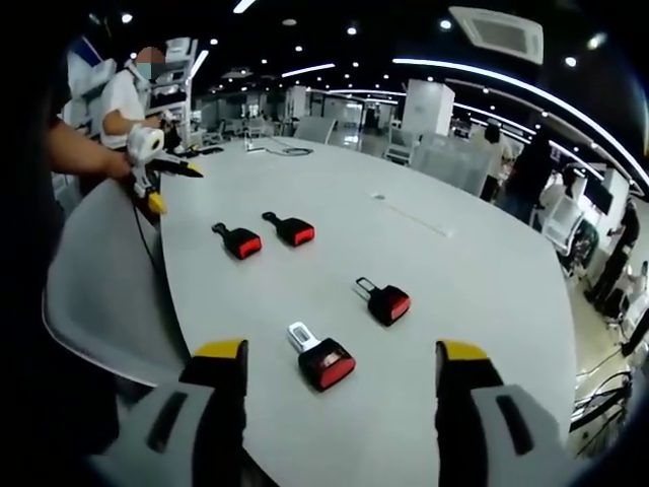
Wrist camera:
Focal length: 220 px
The estimated depth of the surface at x=175, y=264 from the camera is 32.2 centimetres.
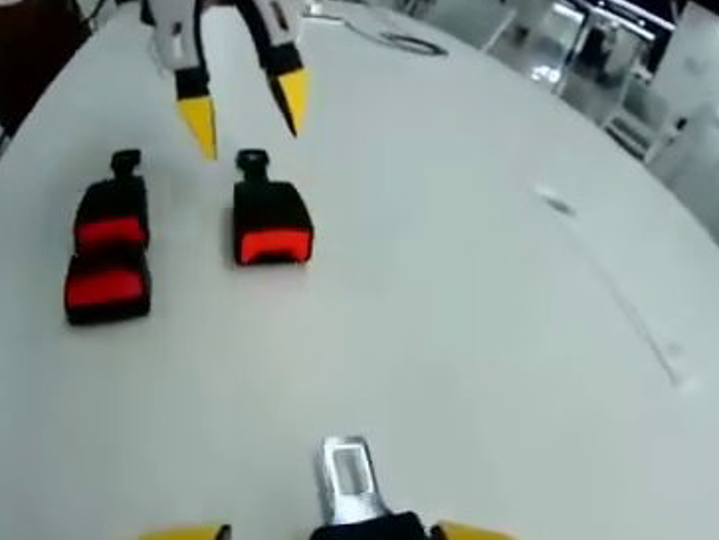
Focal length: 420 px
The estimated depth of the surface at x=513, y=78 from the camera is 107.1 centimetres.
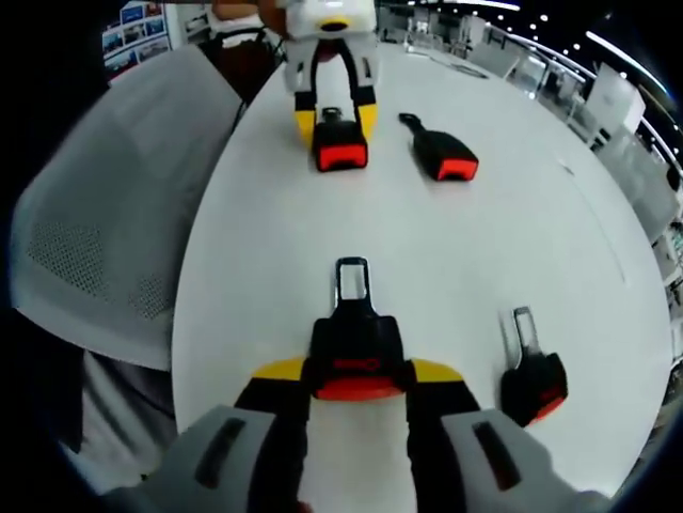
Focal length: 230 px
The estimated depth of the surface at x=299, y=97 from the camera is 18.0 centimetres.
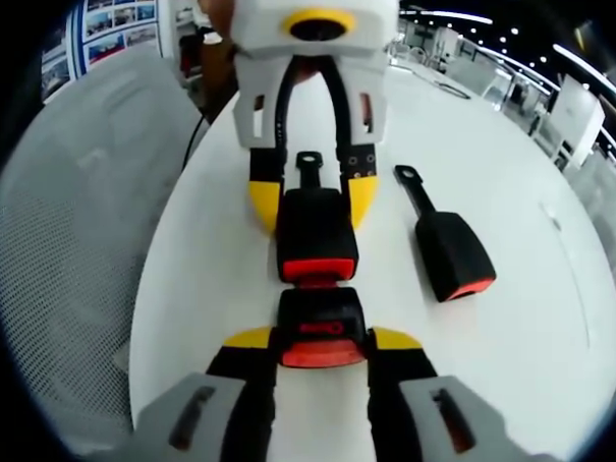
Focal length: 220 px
The estimated depth of the surface at x=142, y=306 from the camera is 12.7 centimetres.
